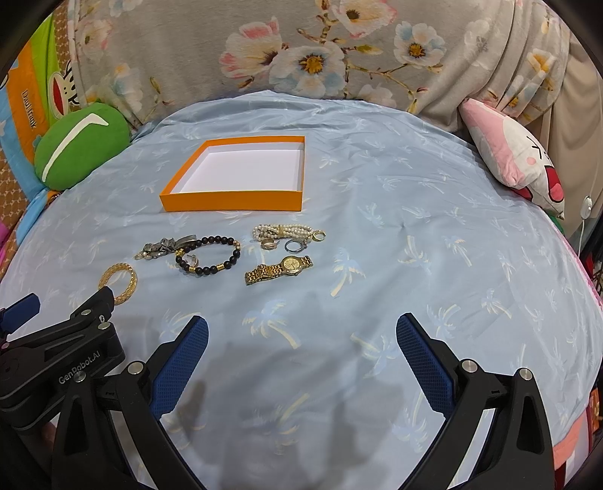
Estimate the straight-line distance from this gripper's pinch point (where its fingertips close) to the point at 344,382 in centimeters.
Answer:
7.8

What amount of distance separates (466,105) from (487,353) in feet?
2.347

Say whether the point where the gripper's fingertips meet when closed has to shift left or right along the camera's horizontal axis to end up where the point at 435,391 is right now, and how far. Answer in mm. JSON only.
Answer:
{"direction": "right", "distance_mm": 48}

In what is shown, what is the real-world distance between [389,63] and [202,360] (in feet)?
2.547

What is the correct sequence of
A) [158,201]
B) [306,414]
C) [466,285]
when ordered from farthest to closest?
[158,201]
[466,285]
[306,414]

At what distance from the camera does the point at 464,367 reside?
6.2cm

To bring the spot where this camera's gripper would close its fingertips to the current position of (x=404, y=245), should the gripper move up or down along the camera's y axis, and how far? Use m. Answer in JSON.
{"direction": "up", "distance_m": 0.047}

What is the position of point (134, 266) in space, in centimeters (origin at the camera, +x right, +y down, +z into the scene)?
(-20.6, 1.6, 23.1)

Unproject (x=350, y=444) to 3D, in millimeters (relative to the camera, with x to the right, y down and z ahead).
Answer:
(35, 140, 127)

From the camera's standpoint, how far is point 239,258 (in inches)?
9.70

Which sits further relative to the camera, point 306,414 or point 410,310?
point 410,310

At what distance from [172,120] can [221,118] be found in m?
0.174

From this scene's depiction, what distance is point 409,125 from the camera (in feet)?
1.835

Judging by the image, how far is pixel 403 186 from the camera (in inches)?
14.31

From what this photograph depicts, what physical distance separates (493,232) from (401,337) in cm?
34.9

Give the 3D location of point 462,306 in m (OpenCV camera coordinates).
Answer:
(0.174, 0.058, 0.209)

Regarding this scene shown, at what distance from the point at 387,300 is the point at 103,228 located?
0.424 meters

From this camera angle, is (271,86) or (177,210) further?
(271,86)

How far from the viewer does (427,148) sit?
499 millimetres

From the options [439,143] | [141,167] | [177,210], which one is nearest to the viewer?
[177,210]

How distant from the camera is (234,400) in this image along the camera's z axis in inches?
5.83

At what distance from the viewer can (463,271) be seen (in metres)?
0.242

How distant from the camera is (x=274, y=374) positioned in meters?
0.165

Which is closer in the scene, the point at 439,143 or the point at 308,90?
the point at 439,143

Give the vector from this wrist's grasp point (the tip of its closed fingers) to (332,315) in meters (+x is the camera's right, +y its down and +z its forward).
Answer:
(0.025, 0.019, 0.075)

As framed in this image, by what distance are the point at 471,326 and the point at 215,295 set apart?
0.267 m

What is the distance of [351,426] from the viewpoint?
0.136 m
